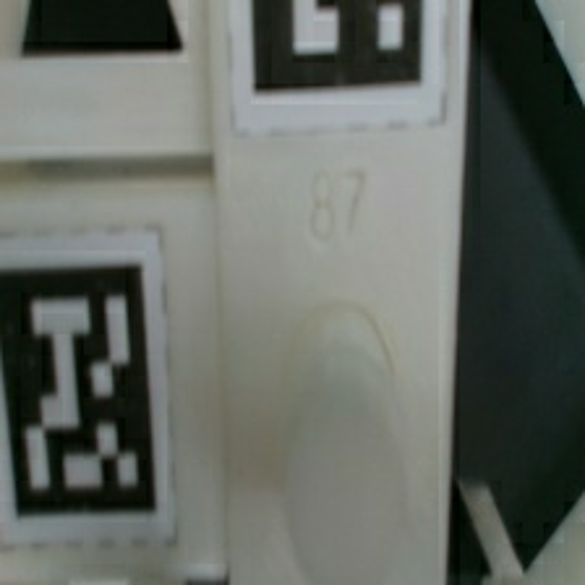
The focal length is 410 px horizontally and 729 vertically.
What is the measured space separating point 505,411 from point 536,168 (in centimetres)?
5.3

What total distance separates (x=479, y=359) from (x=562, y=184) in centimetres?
4.5

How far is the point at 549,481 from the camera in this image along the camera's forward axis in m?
0.165

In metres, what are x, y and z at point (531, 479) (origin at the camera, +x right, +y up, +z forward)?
(0.094, -0.043, 0.165)

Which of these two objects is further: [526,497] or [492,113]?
[526,497]

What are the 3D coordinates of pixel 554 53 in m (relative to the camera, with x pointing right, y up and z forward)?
(0.089, 0.045, 0.142)

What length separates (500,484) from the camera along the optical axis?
0.543 ft

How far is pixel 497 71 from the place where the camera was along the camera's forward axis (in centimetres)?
14.3

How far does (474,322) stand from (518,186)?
1.24 inches

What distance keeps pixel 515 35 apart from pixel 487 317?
0.057 meters

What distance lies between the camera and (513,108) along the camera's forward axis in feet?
0.475

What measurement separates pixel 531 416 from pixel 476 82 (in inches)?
3.01

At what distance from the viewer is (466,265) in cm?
15.3

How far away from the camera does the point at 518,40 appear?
0.464ft

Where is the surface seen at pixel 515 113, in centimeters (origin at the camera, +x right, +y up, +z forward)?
(7.7, 3.4, 14.5)

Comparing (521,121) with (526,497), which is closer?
(521,121)

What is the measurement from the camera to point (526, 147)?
0.481ft

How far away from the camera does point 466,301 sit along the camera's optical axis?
0.508ft

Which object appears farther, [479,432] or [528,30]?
[479,432]

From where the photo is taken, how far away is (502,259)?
0.153m

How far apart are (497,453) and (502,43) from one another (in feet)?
0.286
